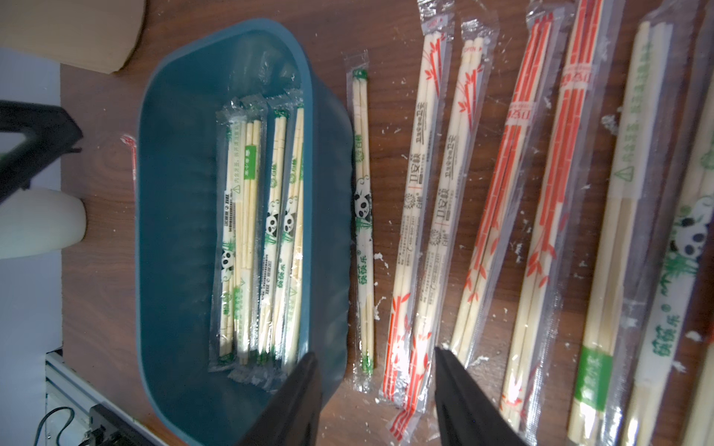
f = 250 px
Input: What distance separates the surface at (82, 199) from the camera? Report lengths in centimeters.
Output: about 39.1 cm
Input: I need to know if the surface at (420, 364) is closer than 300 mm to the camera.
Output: yes
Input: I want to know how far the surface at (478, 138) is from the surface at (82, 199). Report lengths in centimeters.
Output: about 56.3 cm
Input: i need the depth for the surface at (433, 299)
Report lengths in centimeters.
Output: about 16.6 cm
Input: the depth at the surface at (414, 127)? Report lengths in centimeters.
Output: about 17.2 cm
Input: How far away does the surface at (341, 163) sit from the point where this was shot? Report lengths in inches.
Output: about 6.7 in
